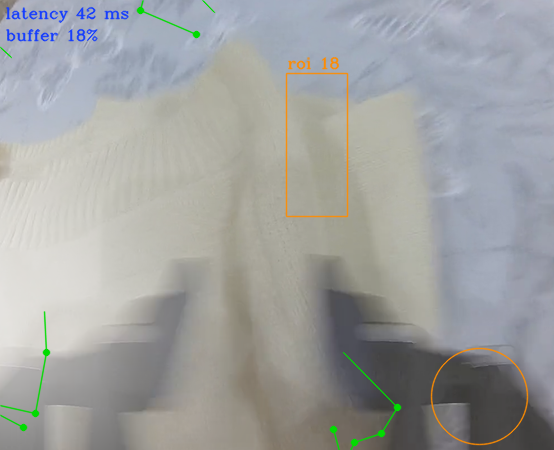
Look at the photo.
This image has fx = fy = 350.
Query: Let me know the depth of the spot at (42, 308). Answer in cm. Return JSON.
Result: {"result_cm": 17}
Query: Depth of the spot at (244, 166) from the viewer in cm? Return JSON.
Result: {"result_cm": 17}
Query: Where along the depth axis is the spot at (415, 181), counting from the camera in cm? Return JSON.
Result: {"result_cm": 16}
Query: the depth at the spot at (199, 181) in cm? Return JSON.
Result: {"result_cm": 18}
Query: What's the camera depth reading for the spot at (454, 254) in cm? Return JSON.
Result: {"result_cm": 15}
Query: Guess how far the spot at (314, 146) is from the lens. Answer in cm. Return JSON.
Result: {"result_cm": 17}
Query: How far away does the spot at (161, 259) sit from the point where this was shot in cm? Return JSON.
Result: {"result_cm": 17}
